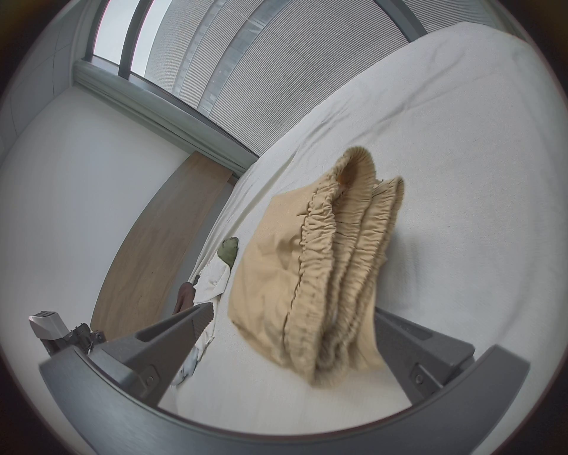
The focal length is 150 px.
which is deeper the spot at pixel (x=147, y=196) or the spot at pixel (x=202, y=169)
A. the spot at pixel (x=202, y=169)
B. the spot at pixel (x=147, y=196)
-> A
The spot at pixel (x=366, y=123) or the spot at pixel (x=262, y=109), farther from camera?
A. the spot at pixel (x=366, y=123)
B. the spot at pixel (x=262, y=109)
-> B
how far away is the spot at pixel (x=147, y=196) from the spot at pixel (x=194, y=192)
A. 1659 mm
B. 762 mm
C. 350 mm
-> C
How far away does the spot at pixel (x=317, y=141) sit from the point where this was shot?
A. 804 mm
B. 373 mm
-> B
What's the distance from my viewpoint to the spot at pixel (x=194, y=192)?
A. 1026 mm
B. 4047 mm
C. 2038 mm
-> A
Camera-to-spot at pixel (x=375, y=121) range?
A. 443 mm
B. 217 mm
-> B
